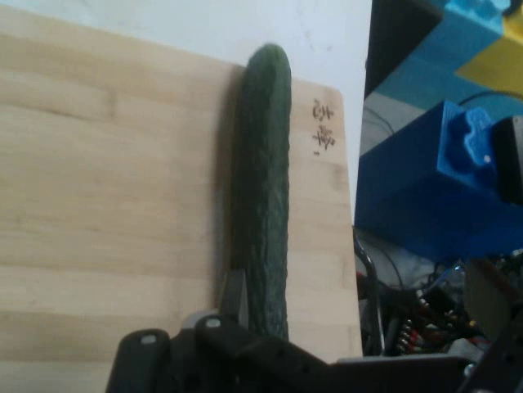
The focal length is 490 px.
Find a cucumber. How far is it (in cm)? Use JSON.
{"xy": [260, 141], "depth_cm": 31.8}
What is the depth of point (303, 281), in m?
0.339
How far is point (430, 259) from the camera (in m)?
1.085
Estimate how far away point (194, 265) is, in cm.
31.1
